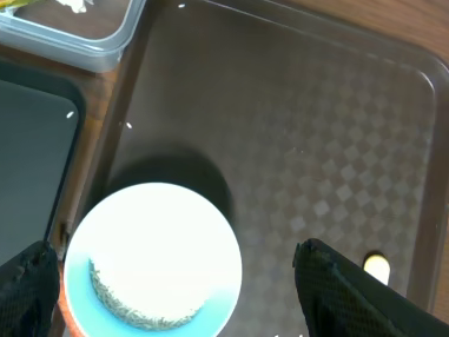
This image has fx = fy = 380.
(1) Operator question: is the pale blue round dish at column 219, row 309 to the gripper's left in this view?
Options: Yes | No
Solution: No
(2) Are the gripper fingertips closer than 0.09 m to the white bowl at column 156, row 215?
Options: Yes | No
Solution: No
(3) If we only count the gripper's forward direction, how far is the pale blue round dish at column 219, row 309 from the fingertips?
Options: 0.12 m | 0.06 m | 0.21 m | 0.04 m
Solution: 0.12 m
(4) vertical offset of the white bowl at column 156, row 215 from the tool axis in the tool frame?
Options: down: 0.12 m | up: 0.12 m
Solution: down: 0.12 m
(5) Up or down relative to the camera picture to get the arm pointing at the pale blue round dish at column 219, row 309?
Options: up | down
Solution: down
